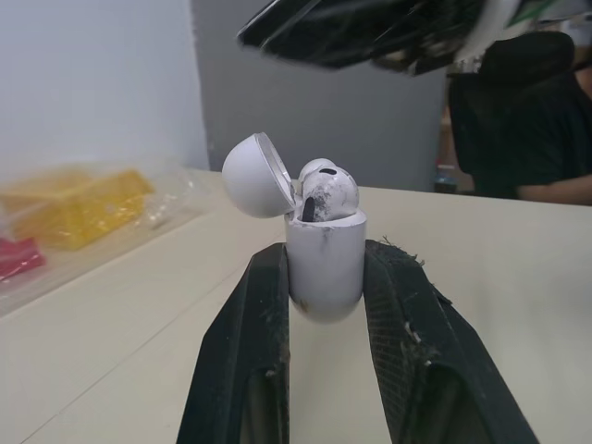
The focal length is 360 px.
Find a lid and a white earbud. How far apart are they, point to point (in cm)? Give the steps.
Lid: pixel (257, 182), depth ≈ 8.2 cm
White earbud: pixel (329, 190), depth ≈ 8.5 cm
Offset across the image ≈ 1.7 cm
Depth offset = 8.5 − 8.2 = 0.3 cm
Total distance = √(offset across the image² + depth offset²) = √(1.7² + 0.3²) = 1.7 cm
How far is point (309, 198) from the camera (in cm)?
8.4
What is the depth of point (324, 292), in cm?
8.6
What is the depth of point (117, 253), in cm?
44.0
